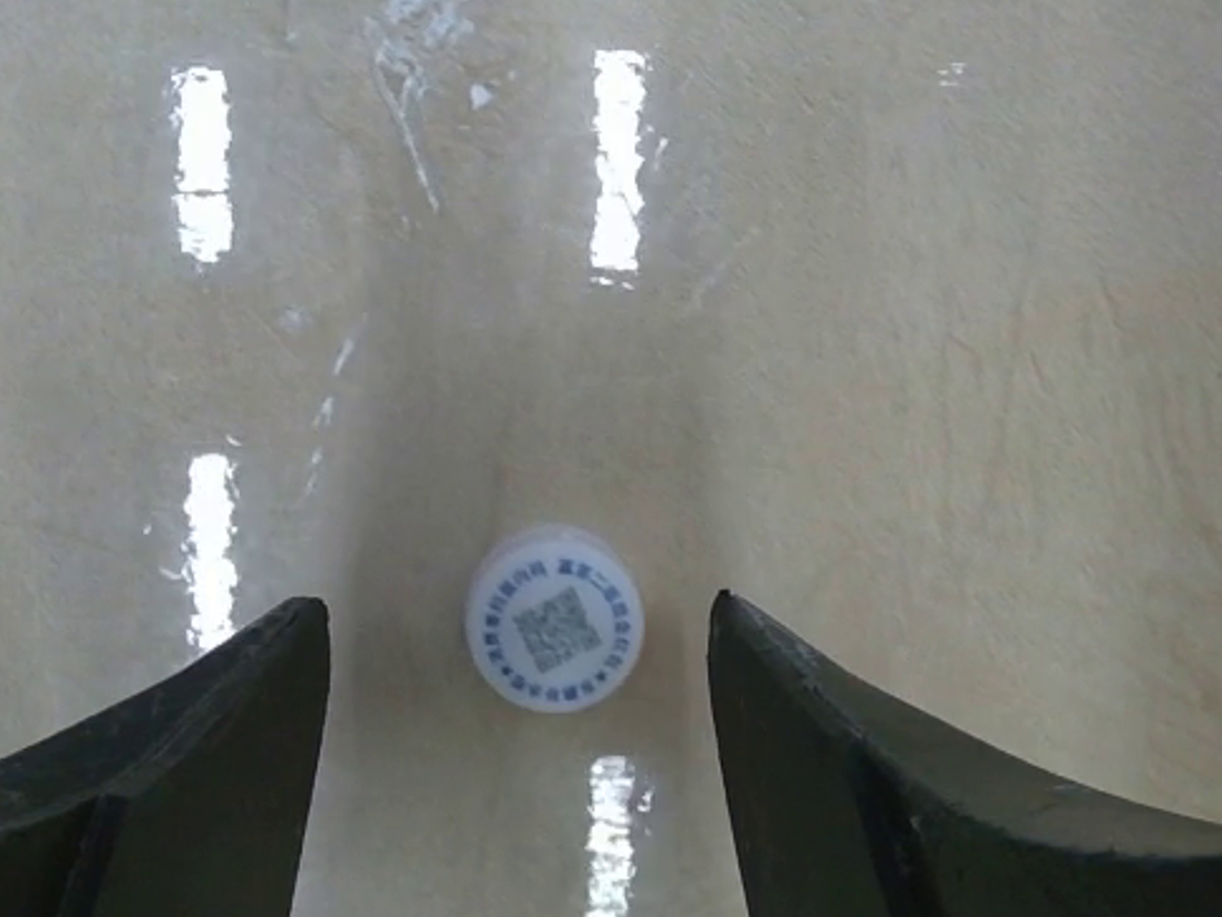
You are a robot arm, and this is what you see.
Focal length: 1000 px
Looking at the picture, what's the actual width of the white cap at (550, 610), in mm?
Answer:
29 mm.
